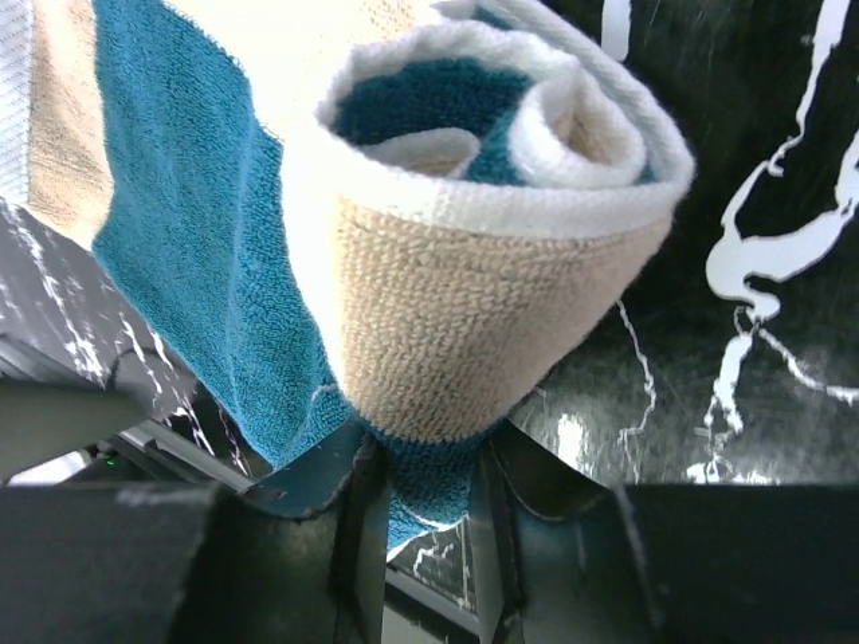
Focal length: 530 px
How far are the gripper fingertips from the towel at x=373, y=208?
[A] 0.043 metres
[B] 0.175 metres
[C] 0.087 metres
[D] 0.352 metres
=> [C] 0.087 metres
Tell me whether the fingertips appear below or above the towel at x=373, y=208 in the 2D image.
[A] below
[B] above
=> [A] below
